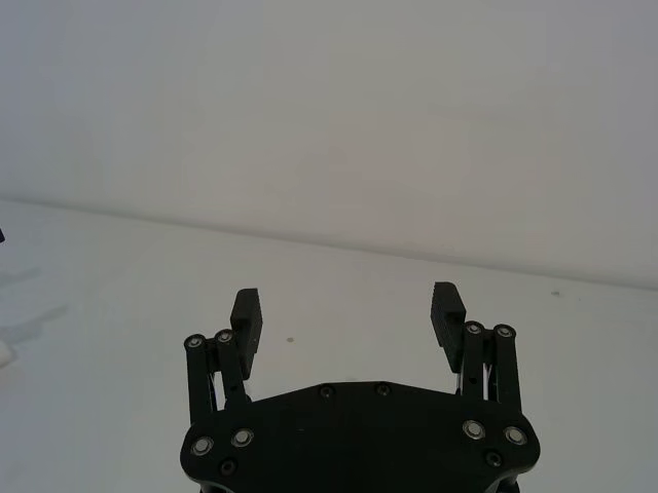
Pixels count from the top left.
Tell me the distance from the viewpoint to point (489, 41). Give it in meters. 0.368 m
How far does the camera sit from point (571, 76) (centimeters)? 37.1 cm
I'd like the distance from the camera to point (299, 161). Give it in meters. 0.458 m
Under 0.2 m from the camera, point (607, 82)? No
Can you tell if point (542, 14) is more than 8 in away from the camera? Yes
